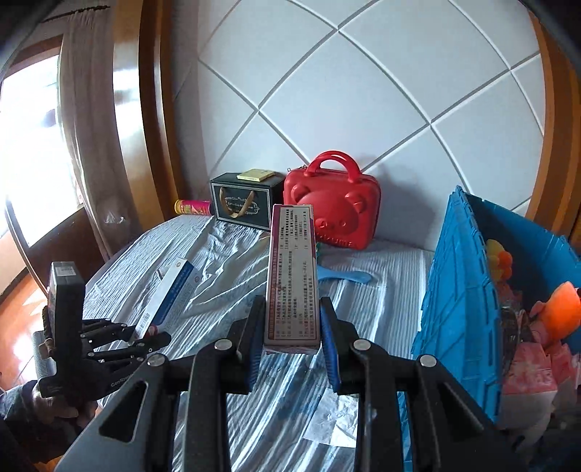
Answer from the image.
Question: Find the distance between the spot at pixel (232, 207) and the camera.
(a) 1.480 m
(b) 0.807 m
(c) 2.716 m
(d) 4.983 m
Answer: (b) 0.807 m

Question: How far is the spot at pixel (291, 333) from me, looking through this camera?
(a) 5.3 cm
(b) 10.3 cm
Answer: (b) 10.3 cm

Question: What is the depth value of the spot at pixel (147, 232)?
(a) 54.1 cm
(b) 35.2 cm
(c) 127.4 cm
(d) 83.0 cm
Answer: (d) 83.0 cm

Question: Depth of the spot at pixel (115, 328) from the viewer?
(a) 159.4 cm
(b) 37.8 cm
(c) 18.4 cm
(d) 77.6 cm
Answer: (c) 18.4 cm

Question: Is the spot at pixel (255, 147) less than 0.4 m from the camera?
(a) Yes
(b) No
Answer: (b) No

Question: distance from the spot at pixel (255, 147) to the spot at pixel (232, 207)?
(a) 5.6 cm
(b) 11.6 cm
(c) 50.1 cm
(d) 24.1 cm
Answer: (d) 24.1 cm

